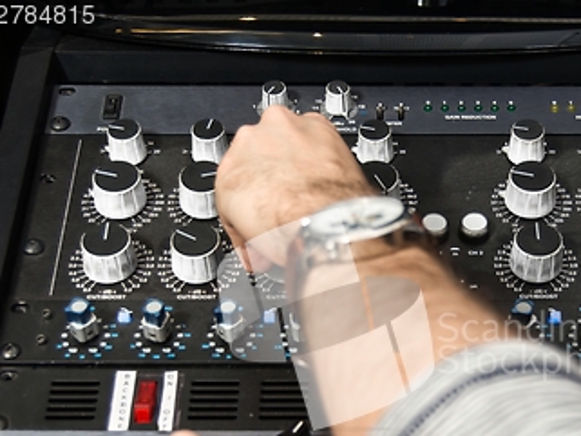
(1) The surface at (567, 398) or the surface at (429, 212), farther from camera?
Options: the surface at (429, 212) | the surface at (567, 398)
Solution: the surface at (429, 212)
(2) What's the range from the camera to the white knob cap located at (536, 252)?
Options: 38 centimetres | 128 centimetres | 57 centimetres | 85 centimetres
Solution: 85 centimetres
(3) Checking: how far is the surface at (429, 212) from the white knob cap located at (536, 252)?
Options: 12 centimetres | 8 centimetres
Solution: 8 centimetres
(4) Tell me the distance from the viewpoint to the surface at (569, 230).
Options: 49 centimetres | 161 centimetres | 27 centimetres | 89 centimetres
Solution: 89 centimetres
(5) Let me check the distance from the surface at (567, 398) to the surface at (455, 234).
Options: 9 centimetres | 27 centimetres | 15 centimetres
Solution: 27 centimetres
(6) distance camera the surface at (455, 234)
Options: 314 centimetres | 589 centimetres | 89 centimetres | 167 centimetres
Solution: 89 centimetres
